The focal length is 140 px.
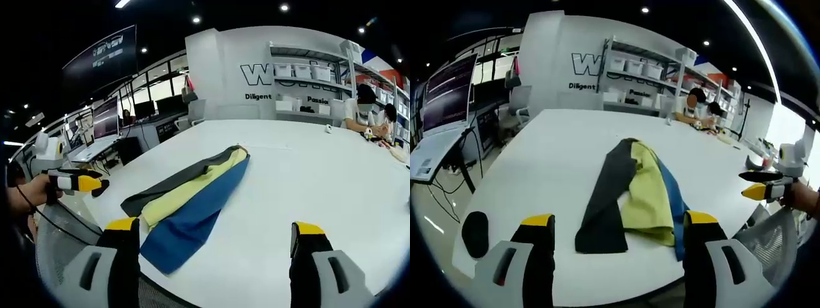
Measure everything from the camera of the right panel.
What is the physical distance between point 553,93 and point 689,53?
9.721 feet

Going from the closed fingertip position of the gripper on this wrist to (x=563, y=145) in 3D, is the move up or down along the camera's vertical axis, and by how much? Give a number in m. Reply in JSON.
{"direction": "up", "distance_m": 0.079}

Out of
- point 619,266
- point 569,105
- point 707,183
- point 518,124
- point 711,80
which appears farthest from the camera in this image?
point 711,80

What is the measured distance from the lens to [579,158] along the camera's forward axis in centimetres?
41.8

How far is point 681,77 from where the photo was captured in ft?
7.198

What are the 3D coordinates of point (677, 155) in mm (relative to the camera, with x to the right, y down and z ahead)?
(264, 5, 564)

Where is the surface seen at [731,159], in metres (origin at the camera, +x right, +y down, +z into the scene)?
(0.735, 0.041, 0.654)

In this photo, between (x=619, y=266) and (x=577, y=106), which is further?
(x=577, y=106)

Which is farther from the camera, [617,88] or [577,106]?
[617,88]

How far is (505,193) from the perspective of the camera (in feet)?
0.750

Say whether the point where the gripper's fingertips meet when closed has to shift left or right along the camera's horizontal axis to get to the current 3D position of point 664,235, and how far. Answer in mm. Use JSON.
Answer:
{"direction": "right", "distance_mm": 88}

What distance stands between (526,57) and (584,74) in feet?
4.060

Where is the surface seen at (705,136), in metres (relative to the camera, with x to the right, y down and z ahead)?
(0.772, -0.149, 1.025)

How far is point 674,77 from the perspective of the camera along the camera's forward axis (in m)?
2.552

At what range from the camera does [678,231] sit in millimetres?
213

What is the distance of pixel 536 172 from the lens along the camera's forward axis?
0.318 meters

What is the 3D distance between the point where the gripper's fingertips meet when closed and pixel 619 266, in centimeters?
13.0

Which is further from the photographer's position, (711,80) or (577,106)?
(711,80)

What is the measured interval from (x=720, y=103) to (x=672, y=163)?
12.966 feet

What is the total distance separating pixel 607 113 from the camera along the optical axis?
108.6 centimetres

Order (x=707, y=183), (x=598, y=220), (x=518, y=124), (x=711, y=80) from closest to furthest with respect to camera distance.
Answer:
(x=598, y=220), (x=707, y=183), (x=518, y=124), (x=711, y=80)

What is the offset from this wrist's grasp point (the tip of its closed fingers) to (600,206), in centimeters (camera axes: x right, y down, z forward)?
(-3.4, 5.7, 14.0)

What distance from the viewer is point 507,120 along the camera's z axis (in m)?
1.506

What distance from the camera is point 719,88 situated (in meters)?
2.564

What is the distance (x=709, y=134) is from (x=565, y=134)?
135.0 cm

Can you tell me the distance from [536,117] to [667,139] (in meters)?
0.822

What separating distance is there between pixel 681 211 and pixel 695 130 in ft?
3.788
